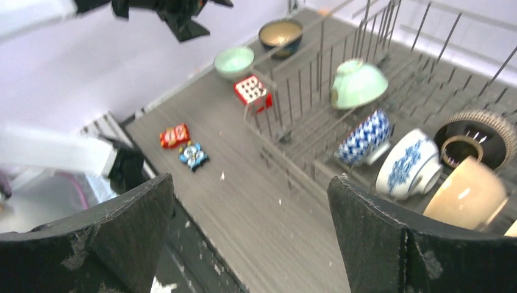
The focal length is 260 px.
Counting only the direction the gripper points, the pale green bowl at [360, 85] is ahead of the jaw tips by 33.3 cm.
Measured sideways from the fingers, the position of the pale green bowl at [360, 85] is 20.4 cm right.
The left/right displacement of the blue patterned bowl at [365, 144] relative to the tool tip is 18.3 cm right.
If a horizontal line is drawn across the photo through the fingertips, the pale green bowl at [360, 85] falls above it.
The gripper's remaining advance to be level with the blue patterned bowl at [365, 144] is 19.9 cm.
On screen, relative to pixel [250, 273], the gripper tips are higher.
